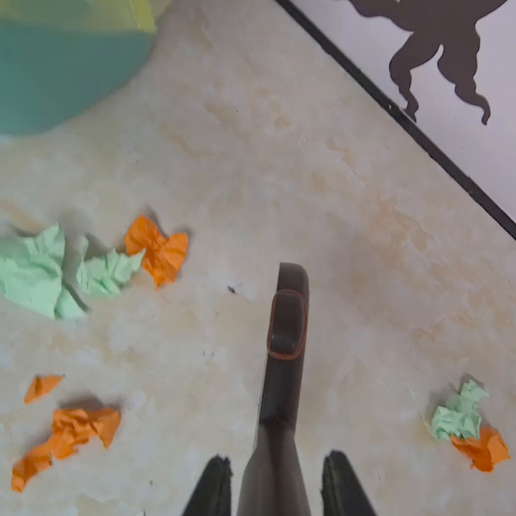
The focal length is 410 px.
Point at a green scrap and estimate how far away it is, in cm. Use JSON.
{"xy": [456, 420], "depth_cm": 41.1}
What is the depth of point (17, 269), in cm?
31.8
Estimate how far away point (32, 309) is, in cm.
31.8
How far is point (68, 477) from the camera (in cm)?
30.1
